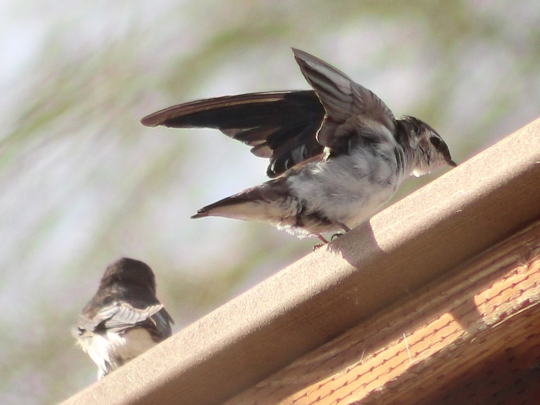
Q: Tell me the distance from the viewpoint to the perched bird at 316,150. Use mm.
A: 564 mm
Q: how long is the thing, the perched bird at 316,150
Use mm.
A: 143 mm
